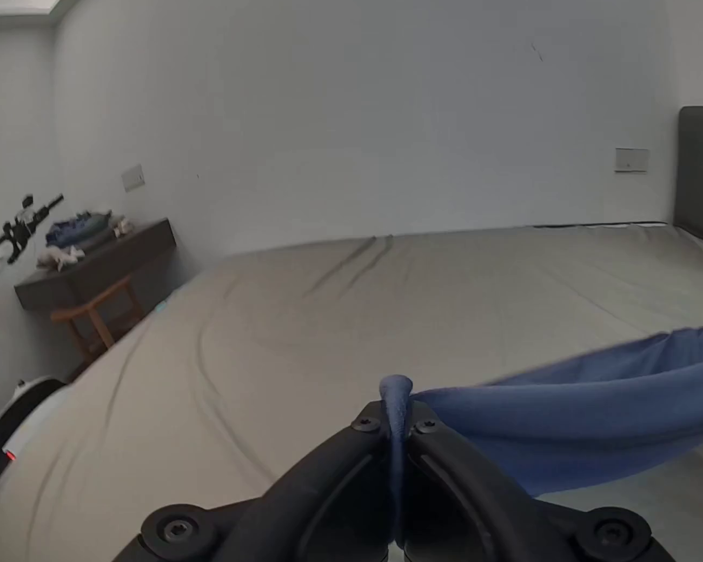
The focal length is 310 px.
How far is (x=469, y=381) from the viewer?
439mm

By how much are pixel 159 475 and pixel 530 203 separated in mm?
1252

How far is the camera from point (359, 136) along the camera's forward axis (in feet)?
3.220

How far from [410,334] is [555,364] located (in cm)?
27.3

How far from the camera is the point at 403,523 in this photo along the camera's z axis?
0.275 feet

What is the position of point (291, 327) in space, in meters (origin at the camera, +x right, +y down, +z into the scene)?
(-0.138, 0.105, 0.687)

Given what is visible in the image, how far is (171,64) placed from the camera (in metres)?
0.960

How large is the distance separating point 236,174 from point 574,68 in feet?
4.336

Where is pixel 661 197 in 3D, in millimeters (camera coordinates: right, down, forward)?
(1237, -337, 774)

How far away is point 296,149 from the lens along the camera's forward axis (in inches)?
41.15

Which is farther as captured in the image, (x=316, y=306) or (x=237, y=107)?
(x=237, y=107)

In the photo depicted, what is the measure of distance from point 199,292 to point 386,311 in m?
0.682

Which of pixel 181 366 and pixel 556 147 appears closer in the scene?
pixel 181 366

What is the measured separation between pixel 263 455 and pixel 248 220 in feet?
3.294

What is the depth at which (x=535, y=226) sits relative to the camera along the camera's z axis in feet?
3.197

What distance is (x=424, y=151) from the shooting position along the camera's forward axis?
3.147 feet

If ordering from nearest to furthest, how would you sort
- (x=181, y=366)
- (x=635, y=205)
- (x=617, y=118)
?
(x=181, y=366) < (x=617, y=118) < (x=635, y=205)

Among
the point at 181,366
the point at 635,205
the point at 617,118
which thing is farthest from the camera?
the point at 635,205

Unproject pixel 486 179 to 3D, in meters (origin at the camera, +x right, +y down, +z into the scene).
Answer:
(0.462, -0.353, 0.954)

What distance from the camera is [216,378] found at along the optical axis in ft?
1.849

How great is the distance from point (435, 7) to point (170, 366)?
4.224 ft

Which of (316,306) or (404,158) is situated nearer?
(316,306)

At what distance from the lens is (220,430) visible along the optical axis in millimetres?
438
